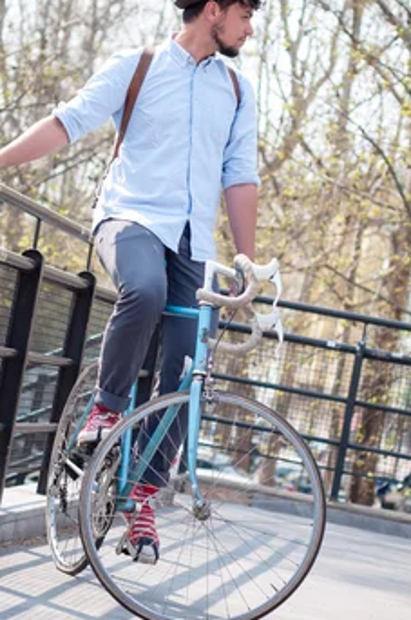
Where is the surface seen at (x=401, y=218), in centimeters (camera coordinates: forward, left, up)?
(1735, -245, 114)

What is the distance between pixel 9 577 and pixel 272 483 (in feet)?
13.3

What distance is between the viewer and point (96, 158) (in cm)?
2696

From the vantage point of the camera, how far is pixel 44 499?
6029 millimetres

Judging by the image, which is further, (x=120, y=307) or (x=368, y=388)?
(x=368, y=388)

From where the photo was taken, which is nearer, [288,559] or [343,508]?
[288,559]

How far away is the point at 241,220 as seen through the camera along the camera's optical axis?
16.1 ft

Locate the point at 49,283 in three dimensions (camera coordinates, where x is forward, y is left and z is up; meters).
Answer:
(6.13, 0.69, 0.12)

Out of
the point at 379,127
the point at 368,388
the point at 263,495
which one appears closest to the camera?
the point at 263,495

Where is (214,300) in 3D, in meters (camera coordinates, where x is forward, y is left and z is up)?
(4.12, -0.03, 0.03)

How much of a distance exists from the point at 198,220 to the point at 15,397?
4.54 feet

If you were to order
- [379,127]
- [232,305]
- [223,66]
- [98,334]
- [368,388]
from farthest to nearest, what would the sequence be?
[379,127] > [368,388] > [98,334] > [223,66] > [232,305]

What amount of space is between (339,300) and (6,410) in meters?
16.6

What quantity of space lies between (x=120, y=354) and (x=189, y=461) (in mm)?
437

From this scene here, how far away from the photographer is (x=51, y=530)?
197 inches

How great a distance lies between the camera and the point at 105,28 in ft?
95.4

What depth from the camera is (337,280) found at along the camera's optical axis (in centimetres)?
2319

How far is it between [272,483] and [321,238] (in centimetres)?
1328

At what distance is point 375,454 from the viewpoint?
1151cm

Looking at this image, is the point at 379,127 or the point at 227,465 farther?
the point at 379,127

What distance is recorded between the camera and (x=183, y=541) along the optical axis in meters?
4.46

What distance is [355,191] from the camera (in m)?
16.6

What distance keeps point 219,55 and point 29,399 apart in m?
2.05
